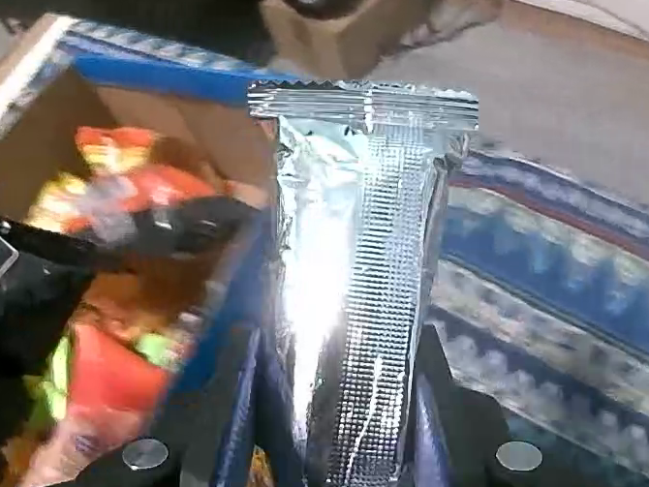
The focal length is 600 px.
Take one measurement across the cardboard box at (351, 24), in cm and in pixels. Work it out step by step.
True size ~ 27.9 cm
Endpoints: (276, 48), (429, 1)
Size in pixels = sqrt((429 - 276)**2 + (48 - 1)**2) = 160 px
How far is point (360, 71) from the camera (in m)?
0.958
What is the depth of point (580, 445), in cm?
26.7
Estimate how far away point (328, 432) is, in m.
0.100
